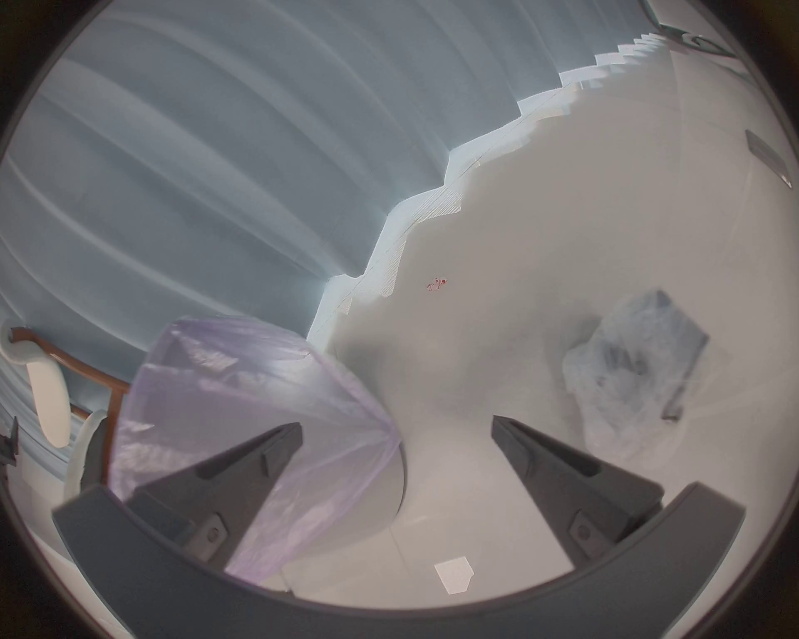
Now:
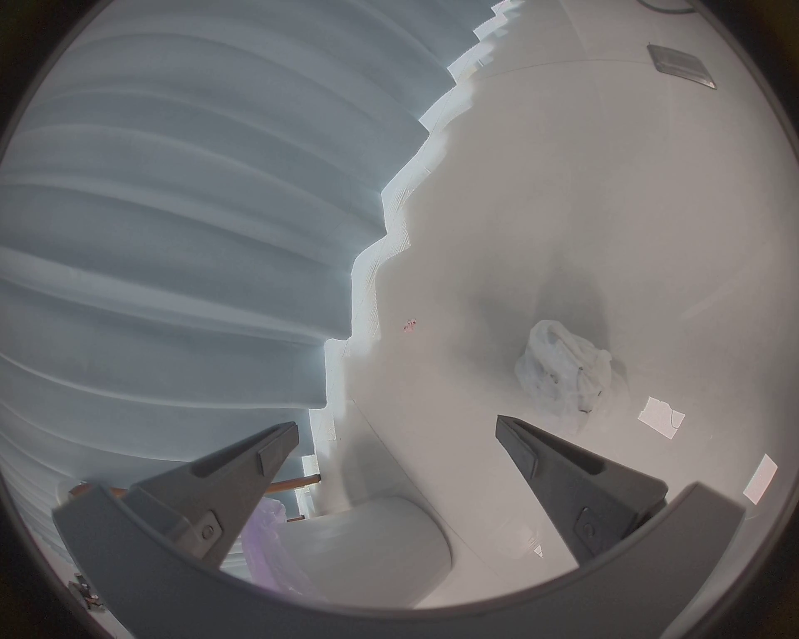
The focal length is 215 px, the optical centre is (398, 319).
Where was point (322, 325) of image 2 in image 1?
[338, 248]
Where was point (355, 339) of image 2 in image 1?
[364, 286]
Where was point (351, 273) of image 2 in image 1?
[387, 216]
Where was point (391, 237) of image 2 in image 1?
[444, 196]
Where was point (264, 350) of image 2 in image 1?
[262, 257]
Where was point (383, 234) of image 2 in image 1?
[440, 185]
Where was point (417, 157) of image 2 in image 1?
[500, 133]
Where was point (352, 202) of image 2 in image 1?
[422, 140]
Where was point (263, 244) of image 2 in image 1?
[312, 144]
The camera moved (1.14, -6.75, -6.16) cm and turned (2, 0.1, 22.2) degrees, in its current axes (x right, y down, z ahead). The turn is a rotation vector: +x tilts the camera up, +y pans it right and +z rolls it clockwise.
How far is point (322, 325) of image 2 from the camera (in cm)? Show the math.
In image 1: (338, 248)
Lens distortion: small
With the camera's turn undone = (338, 248) rotated by (-2, -0.1, -22.2) degrees = (317, 284)
Disparity in y = 284 − 325 = -41 px
Pixels from centre = 284 − 319 = -35 px
Depth = (focal length × move down − pixels from centre × move ahead) / disparity = (215 × (-6.75) − (-35) × (-6.16)) / (-41) = (-1451.25 − 215.6) / (-41) = -1666.85 / (-41) = 40.7 cm
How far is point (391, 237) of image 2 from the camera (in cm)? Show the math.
In image 1: (444, 196)
Lens distortion: too large to triangulate
Depth ≈ 44.4 cm
